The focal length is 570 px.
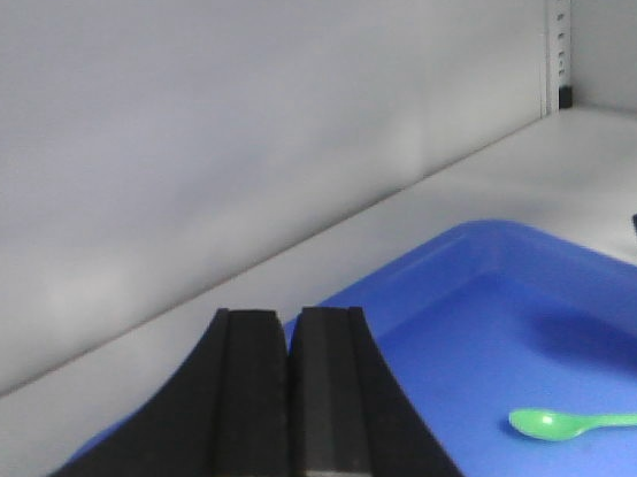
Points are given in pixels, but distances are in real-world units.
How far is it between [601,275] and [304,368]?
30.0 centimetres

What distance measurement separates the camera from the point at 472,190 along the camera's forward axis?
1.713 feet

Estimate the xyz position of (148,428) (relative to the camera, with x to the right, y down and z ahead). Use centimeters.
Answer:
(-2.2, 2.5, 7.5)

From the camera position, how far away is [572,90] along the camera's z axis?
25.01 inches

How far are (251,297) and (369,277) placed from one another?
0.11 metres

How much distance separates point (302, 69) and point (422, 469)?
415mm

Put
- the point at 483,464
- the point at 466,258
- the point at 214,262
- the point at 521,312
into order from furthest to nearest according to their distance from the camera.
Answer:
the point at 214,262
the point at 466,258
the point at 521,312
the point at 483,464

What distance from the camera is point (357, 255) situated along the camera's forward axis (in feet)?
1.53

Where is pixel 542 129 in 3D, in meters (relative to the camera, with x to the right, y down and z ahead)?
(0.236, -0.116, 0.608)

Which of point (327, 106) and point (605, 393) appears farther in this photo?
point (327, 106)

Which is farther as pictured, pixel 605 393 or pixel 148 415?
pixel 605 393

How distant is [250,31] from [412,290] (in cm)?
22.4

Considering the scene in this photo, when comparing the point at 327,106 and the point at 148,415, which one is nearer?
the point at 148,415

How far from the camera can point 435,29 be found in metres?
0.52

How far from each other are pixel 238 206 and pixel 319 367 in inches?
14.84

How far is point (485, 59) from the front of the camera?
0.56 metres

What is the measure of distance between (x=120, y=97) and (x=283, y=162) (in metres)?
0.14

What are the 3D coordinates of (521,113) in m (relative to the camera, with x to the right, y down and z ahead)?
(0.218, -0.136, 0.618)

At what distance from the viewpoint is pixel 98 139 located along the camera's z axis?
1.254 feet

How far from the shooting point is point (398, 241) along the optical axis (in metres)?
0.47

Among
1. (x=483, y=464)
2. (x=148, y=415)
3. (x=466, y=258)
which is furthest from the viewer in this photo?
(x=466, y=258)

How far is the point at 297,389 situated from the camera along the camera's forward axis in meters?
0.09

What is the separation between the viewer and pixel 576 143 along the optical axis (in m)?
0.57
